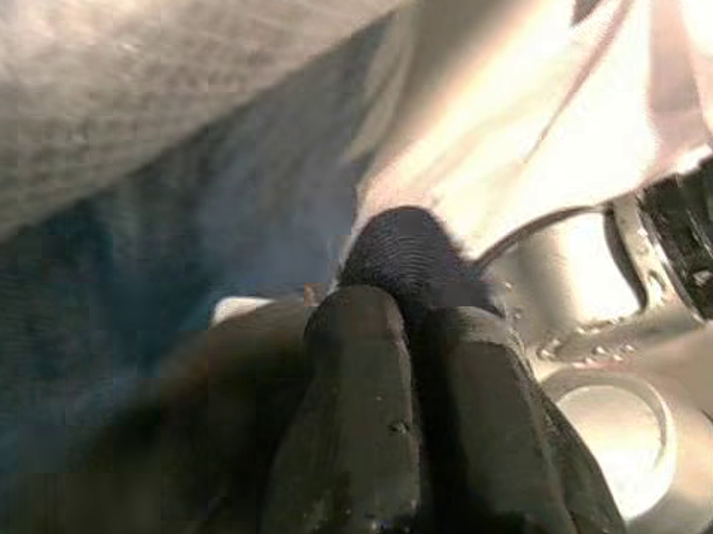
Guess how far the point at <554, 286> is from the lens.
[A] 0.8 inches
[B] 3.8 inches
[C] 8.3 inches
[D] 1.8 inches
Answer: [C]
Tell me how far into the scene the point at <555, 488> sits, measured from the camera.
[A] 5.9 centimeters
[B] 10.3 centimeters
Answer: [A]
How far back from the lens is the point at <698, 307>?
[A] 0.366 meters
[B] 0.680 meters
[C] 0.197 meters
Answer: [C]
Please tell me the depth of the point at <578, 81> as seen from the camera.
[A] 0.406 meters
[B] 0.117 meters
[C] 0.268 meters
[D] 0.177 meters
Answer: [A]
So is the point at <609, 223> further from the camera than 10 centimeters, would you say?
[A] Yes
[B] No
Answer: [A]
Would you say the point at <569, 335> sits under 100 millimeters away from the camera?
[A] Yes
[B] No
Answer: [B]
